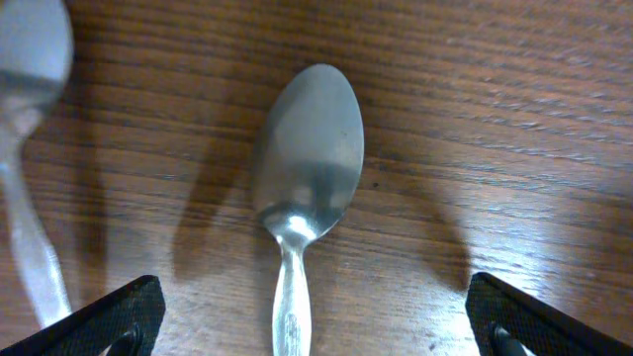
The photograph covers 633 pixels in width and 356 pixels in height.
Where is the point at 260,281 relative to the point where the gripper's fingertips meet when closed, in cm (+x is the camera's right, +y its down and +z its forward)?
(-1.7, -0.1, 0.7)

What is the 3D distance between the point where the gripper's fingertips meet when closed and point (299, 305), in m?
0.006

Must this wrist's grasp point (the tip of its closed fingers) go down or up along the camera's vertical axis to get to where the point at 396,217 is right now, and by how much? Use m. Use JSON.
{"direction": "up", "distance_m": 0.022}

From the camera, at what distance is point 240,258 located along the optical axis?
3.95 inches

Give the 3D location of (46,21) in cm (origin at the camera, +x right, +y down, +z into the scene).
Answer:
(-6.6, -3.8, 7.8)

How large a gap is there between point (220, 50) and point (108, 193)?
5.5cm

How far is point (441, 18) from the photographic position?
0.258 ft

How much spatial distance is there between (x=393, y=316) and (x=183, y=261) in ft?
0.229

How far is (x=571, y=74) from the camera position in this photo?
8.1 cm

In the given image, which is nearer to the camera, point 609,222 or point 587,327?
point 587,327

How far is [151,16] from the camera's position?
8.2cm

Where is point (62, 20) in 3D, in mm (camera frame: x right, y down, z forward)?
(-62, -39, 78)

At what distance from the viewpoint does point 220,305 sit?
10.6cm

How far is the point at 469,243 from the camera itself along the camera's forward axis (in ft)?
0.313

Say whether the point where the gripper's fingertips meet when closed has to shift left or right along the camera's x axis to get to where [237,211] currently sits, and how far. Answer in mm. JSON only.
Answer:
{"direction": "left", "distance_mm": 23}

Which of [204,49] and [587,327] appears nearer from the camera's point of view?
[587,327]

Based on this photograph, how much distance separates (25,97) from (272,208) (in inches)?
2.74

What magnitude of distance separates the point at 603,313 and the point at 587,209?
0.037m

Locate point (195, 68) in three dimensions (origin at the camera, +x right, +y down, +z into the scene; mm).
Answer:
(-32, -29, 85)

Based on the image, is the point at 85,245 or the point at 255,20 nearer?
the point at 255,20

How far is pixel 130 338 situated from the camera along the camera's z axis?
0.082m

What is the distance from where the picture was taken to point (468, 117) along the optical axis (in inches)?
3.35

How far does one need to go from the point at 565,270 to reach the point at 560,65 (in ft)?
0.198

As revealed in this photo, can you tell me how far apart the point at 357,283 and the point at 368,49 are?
0.225 ft

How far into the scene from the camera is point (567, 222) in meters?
0.092
